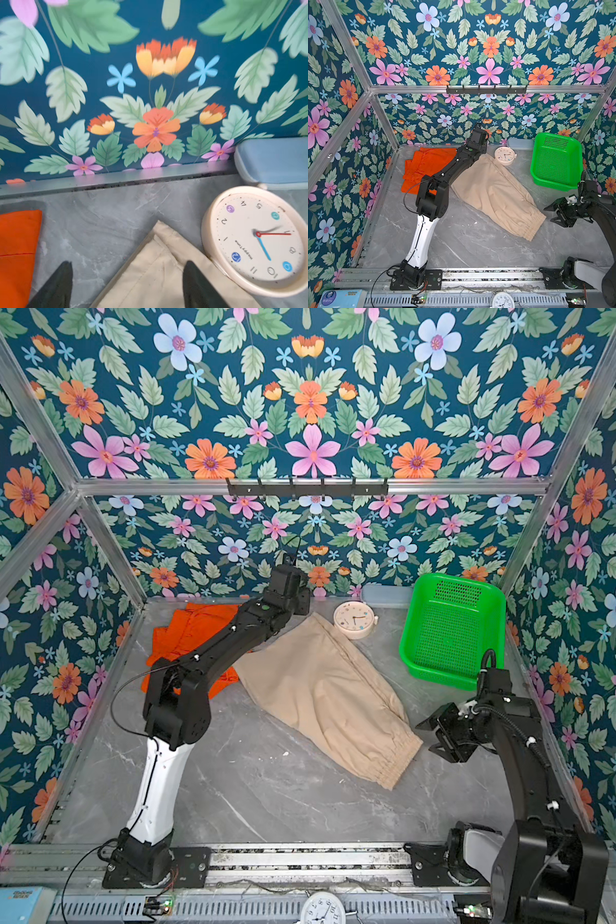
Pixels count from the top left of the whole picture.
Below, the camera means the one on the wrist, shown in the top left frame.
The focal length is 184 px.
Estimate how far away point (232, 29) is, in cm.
17.9
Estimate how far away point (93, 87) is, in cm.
21.3
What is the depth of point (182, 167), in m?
0.34
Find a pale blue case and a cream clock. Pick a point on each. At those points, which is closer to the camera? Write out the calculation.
Pale blue case: at (297, 163), depth ≈ 27.9 cm
Cream clock: at (257, 240), depth ≈ 23.4 cm
Compare the depths: 23.4 < 27.9
Closer to the camera: cream clock
